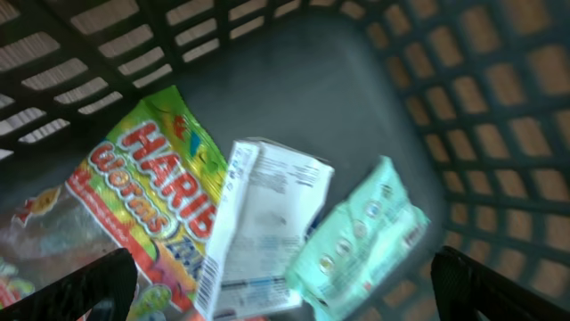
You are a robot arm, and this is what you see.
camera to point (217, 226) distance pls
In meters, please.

0.181 m

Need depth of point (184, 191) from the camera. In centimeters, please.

19.7 cm

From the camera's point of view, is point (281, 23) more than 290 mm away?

no

